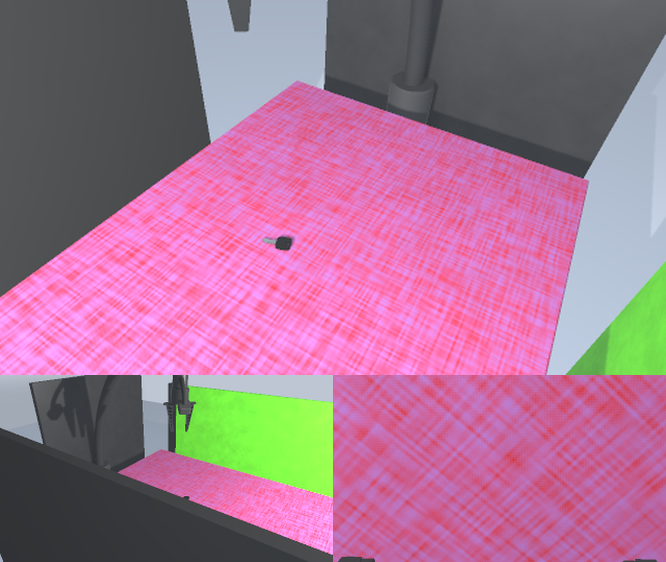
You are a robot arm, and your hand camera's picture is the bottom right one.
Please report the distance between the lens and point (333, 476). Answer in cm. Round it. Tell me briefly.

The estimated depth of point (333, 476) from the camera is 41 cm.

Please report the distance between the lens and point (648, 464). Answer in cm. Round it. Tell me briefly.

The estimated depth of point (648, 464) from the camera is 41 cm.

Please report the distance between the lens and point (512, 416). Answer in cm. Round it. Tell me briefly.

The estimated depth of point (512, 416) from the camera is 39 cm.

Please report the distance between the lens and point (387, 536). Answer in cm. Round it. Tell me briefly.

The estimated depth of point (387, 536) from the camera is 44 cm.

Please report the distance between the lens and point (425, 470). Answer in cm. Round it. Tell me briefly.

The estimated depth of point (425, 470) from the camera is 41 cm.

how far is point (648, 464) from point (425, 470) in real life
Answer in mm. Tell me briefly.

The vector from point (425, 470) to point (648, 464) has a length of 151 mm.

